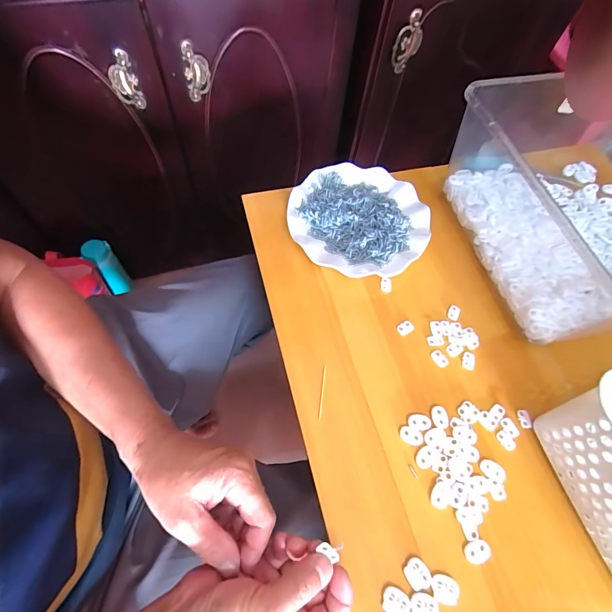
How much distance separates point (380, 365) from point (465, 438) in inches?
4.27

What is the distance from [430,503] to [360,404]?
0.108 meters

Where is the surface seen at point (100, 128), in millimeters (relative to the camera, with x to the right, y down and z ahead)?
(-363, -311, 612)

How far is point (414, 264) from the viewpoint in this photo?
447mm

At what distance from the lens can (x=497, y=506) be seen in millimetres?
329

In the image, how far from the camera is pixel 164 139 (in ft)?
2.190

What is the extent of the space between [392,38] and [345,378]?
0.564 m

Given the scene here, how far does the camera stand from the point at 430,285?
1.454ft

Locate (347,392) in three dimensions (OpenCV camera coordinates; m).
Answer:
(0.045, 0.093, 0.376)

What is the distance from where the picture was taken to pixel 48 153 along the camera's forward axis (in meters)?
0.619

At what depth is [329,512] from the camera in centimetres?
32.1

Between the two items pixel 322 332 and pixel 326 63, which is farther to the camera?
pixel 326 63

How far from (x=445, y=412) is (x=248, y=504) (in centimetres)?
22.2

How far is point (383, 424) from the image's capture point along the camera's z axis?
1.182 feet

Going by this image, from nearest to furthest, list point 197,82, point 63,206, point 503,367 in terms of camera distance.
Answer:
1. point 503,367
2. point 197,82
3. point 63,206

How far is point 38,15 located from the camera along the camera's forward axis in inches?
17.71

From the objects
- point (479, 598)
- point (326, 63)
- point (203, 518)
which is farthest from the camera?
point (326, 63)

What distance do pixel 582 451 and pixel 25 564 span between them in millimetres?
439

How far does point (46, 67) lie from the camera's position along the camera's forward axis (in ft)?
1.649

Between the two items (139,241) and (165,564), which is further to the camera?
(139,241)

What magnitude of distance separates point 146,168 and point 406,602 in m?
0.787

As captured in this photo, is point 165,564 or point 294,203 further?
point 294,203

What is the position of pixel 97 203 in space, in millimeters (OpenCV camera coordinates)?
(-443, -217, 733)
